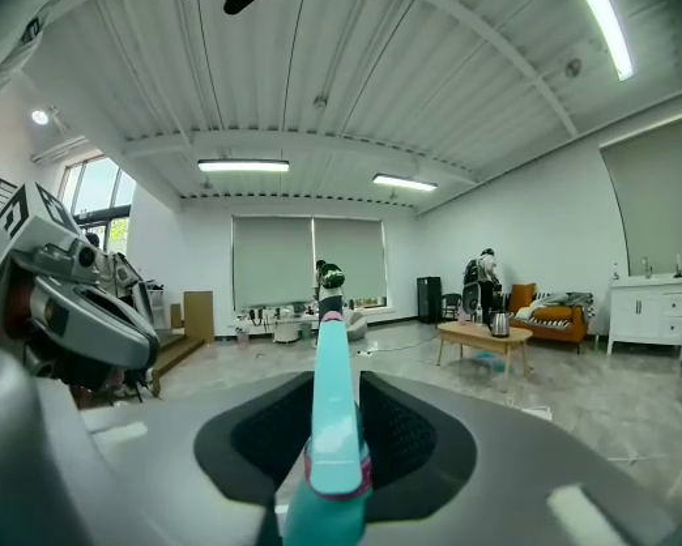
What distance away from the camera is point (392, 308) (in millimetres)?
4683

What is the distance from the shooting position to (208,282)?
11.790 feet

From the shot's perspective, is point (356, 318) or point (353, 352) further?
point (356, 318)

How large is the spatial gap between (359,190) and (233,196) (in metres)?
2.69

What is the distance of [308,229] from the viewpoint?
444.8 cm

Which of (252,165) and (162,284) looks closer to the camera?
(252,165)

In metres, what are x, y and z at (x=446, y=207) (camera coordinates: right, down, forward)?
(2.448, -1.549, 4.217)

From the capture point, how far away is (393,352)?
2663 mm

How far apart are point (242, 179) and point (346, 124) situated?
210.5 centimetres

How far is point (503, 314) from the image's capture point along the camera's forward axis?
1.44m

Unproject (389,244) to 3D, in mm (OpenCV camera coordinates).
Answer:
(1211, -699, 4807)

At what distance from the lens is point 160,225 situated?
3251 millimetres

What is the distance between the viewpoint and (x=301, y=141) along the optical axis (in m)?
2.21

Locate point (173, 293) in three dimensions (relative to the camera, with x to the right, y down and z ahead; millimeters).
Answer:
(-3423, 389, 3289)

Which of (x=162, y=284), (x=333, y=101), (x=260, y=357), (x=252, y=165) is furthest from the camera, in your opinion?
(x=162, y=284)

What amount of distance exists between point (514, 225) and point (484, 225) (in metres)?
0.63

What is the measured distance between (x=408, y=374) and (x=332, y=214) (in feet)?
11.91

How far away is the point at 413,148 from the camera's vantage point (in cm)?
260.2

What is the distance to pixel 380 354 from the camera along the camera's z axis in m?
2.63

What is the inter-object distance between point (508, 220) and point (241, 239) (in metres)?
5.24

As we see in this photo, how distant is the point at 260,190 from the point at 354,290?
9.824 ft

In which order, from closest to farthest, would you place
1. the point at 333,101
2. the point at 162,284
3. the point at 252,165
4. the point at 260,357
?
the point at 333,101
the point at 252,165
the point at 260,357
the point at 162,284
